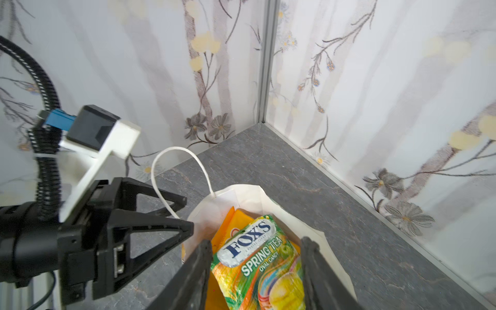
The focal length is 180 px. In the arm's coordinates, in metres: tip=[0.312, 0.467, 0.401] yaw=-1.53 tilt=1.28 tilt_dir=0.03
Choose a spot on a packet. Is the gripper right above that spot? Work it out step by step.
Packet: at (255, 267)
Where the gripper would land: (247, 297)
Gap right in the picture ≈ 0.010 m
Gap up in the picture ≈ 0.027 m
Picture right, in the arm's axes = (cos(yaw), sin(yaw)) = (cos(-1.53), sin(-1.53)) = (0.041, -0.999)
Picture up, in the arm's axes = (-sin(yaw), cos(yaw)) = (0.999, 0.041)
Move = gap right × picture right + gap up × picture up = 0.010 × (0.041, -0.999) + 0.027 × (0.999, 0.041) = (0.027, -0.009) m
New position = tip + move = (0.312, 0.467) + (0.027, -0.009) = (0.339, 0.458) m
Length of the move = √(0.027² + (-0.009)²) = 0.028 m
Lined up (within 0.02 m)? 0.028 ≥ 0.02, so no
